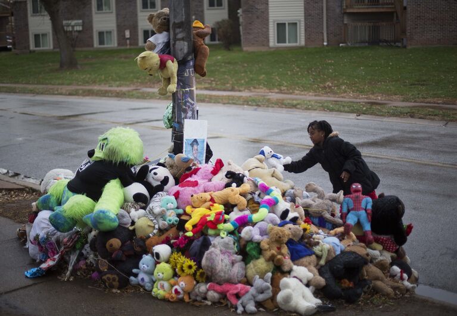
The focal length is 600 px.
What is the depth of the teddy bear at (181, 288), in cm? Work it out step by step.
Edges: (170, 282), (196, 282)
Real size ≈ 21.1 cm
Size in the image = 196 − 170 = 26 px
Distance from the camera = focal length × real size / size in the image = 600 × 21.1 / 26 = 486.9 cm
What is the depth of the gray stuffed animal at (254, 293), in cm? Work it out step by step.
Edges: (269, 272), (241, 314)
Real size ≈ 39.7 cm
Size in the image = √((269 − 241)² + (314 − 272)²) = 50 px
Distance from the camera = focal length × real size / size in the image = 600 × 39.7 / 50 = 476.4 cm
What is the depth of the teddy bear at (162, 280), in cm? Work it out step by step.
Edges: (165, 262), (161, 299)
Real size ≈ 31.2 cm
Size in the image = √((165 − 161)² + (299 − 262)²) = 37 px
Distance from the camera = focal length × real size / size in the image = 600 × 31.2 / 37 = 505.9 cm
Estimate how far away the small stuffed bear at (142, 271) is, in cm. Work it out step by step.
Edges: (150, 254), (138, 286)
Real size ≈ 29.0 cm
Size in the image = √((150 − 138)² + (286 − 254)²) = 34 px
Distance from the camera = focal length × real size / size in the image = 600 × 29.0 / 34 = 511.8 cm
